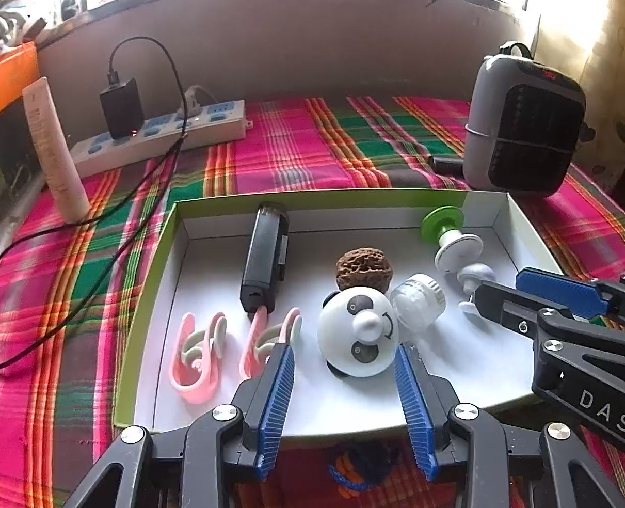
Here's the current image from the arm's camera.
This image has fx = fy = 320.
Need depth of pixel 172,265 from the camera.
Its depth is about 18.6 centimeters.
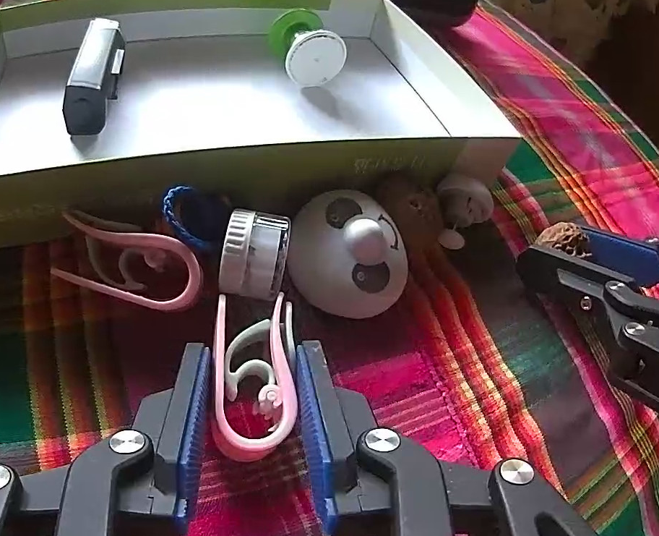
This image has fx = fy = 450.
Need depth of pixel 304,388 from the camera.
Its depth is about 10.0 centimeters.
